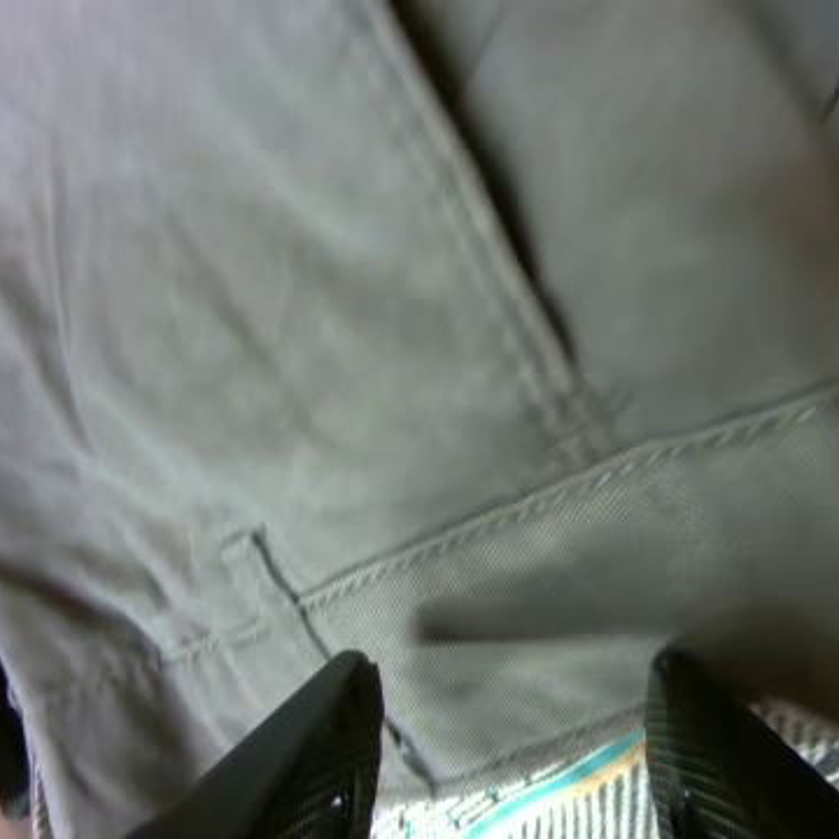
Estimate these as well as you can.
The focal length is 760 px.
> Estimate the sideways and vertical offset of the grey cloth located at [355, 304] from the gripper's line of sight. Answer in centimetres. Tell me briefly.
You'd go 2.8 centimeters to the left and 3.3 centimeters up.
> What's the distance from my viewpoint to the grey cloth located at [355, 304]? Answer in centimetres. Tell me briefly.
About 13.4 centimeters from the camera.
